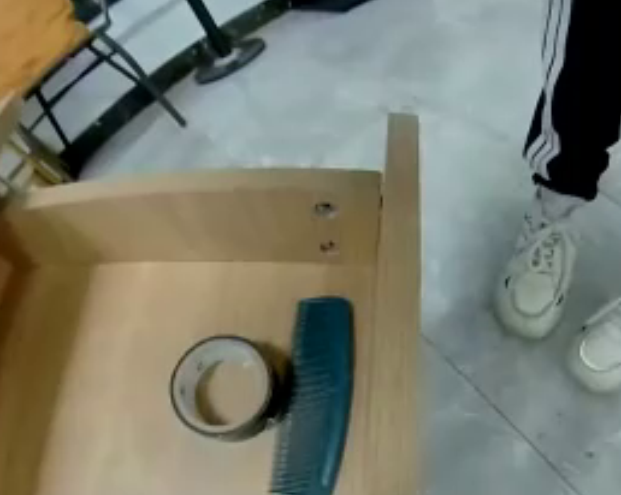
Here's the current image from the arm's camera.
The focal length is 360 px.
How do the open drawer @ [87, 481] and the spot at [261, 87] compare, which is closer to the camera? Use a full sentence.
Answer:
Looking at the open drawer @ [87, 481] and the spot at [261, 87], what sits nearer the lens is the open drawer @ [87, 481].
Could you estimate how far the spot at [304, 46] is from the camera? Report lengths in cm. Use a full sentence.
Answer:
Measured from the camera, the spot at [304, 46] is 131.9 cm away.
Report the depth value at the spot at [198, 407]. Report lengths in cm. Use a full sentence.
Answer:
The depth of the spot at [198, 407] is 13.7 cm.
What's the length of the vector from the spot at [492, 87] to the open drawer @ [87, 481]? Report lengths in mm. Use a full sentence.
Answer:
The open drawer @ [87, 481] lies at a distance from the spot at [492, 87] of about 982 mm.
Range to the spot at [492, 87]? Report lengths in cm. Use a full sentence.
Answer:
The spot at [492, 87] lies at roughly 81.5 cm from the camera.
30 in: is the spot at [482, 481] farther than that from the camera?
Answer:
no
